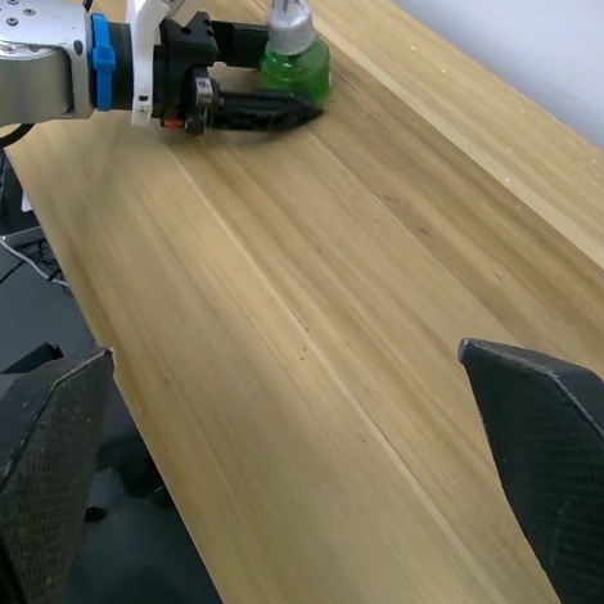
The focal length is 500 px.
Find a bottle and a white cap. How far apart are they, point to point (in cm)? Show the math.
Bottle: at (296, 57), depth ≈ 31.7 cm
White cap: at (291, 26), depth ≈ 30.3 cm
Difference across the image ≈ 1.3 cm
Depth difference = 31.7 − 30.3 = 1.4 cm
Straight-line distance = √(difference across the image² + depth difference²) = √(1.3² + 1.4²) = 1.9 cm
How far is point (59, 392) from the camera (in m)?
0.077
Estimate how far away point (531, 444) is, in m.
0.078
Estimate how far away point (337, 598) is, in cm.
22.2
